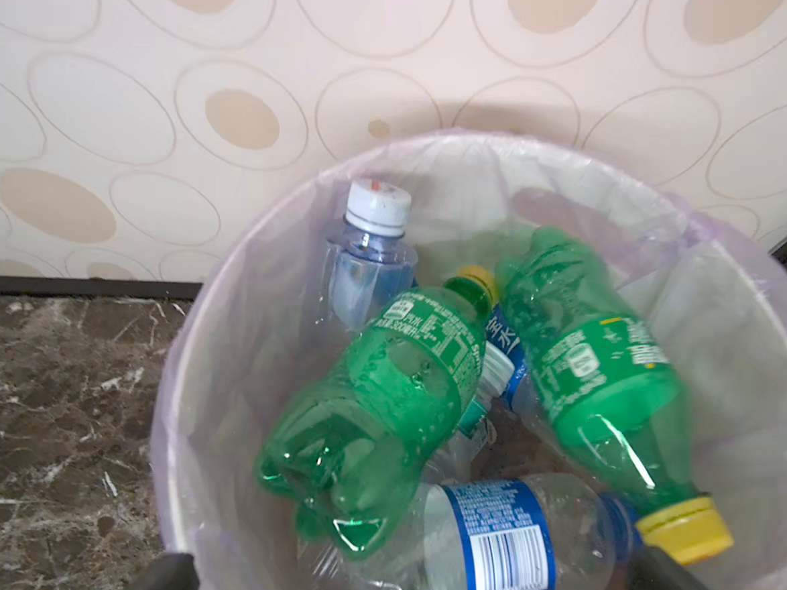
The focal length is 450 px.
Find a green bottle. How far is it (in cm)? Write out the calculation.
Position in the image: (611, 392)
Edges: (551, 425), (673, 371)
Size in the image = √((673 - 551)² + (425 - 371)²) = 133 px
True size ≈ 5.5 cm
Distance from the camera = focal length × true size / size in the image = 450 × 5.5 / 133 = 18.6 cm
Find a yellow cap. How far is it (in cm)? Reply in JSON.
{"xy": [688, 529], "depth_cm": 16.8}
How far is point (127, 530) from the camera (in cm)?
42.3
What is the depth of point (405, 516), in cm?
18.9
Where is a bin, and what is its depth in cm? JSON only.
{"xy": [777, 456], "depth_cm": 19.0}
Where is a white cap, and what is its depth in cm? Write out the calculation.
Position in the image: (379, 205)
Edges: (348, 199), (408, 216)
Size in the image = √((408 - 348)² + (216 - 199)²) = 62 px
True size ≈ 3.3 cm
Distance from the camera = focal length × true size / size in the image = 450 × 3.3 / 62 = 24.0 cm
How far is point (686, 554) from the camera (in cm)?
16.7
